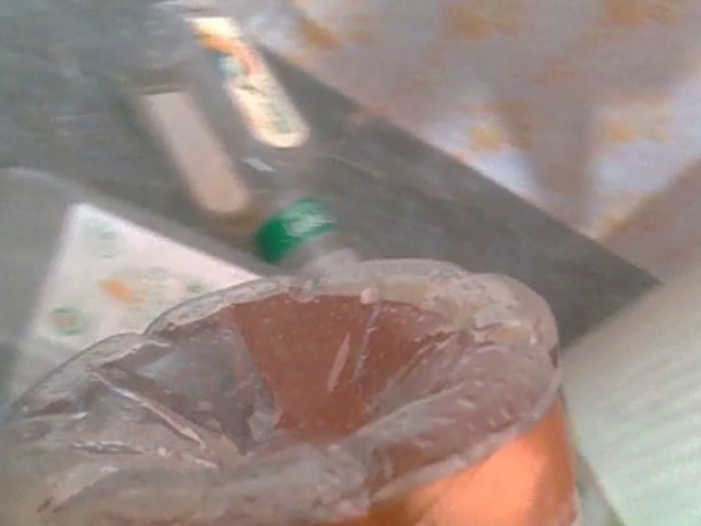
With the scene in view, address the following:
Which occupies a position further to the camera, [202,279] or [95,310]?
[202,279]

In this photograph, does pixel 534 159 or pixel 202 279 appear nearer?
pixel 202 279

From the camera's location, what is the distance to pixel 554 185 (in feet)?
1.907

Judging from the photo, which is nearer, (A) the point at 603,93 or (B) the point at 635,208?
(A) the point at 603,93

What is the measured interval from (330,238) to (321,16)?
0.190 meters

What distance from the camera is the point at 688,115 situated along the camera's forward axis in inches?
20.76

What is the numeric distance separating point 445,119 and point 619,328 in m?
0.195

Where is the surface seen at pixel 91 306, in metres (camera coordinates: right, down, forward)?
(-0.091, 0.015, 0.258)

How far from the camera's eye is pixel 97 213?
279mm

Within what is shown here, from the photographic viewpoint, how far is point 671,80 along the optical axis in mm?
507

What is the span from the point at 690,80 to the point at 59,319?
43.8cm

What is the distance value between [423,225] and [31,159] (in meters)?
0.246

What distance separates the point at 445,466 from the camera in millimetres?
49

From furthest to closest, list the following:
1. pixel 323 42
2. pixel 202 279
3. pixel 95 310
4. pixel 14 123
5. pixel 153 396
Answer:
1. pixel 323 42
2. pixel 14 123
3. pixel 202 279
4. pixel 95 310
5. pixel 153 396

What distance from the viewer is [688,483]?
349 millimetres

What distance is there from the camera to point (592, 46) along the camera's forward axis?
1.606 ft

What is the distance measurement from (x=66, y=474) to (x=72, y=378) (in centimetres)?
2.0

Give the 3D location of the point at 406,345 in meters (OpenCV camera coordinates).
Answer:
(0.005, 0.008, 0.072)

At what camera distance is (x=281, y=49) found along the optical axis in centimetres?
49.5

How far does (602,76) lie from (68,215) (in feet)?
1.226

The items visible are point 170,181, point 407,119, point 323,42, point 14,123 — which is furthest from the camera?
point 407,119

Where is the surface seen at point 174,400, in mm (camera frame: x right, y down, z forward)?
(-18, 14, 75)

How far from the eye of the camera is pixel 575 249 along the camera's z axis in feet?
1.955
